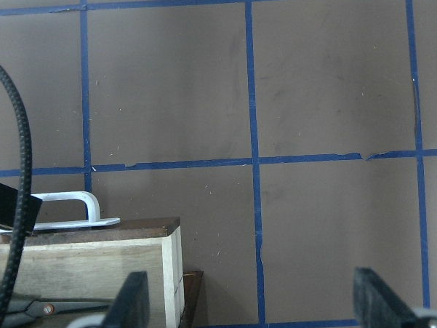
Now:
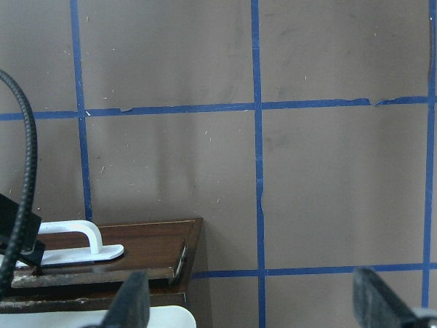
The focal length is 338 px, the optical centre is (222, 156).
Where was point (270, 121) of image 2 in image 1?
[268, 175]
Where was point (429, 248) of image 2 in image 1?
[429, 299]
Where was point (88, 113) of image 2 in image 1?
[94, 169]
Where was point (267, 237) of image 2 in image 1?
[267, 290]
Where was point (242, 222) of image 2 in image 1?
[242, 275]
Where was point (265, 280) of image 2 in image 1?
out of view
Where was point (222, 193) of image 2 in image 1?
[222, 245]
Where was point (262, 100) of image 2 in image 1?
[260, 155]
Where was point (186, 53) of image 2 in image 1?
[188, 112]
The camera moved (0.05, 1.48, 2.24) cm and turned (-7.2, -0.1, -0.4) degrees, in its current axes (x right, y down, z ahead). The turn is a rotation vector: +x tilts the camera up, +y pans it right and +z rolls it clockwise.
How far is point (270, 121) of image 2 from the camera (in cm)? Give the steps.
Same point in image 1: (268, 175)
Lens distortion: small
With the camera's turn undone = (268, 175) rotated by (7.2, 0.1, 0.4) degrees = (269, 133)
Shift in y = 133 - 121 = 12 px
Pixels from centre = 133 - 156 = -23 px
Depth = (focal length * move down - pixels from centre * move ahead) / shift = (338 * 1.48 - (-23) * 2.24) / 12 = (500.24 - (-51.52)) / 12 = 551.76 / 12 = 46.0 cm
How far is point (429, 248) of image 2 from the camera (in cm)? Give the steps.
Same point in image 1: (429, 299)
Lens distortion: small
With the camera's turn undone = (429, 299) rotated by (7.2, 0.1, 0.4) degrees = (420, 253)
Shift in x = 420 - 429 = -9 px, too small to triangulate
Depth ~ 48.3 cm
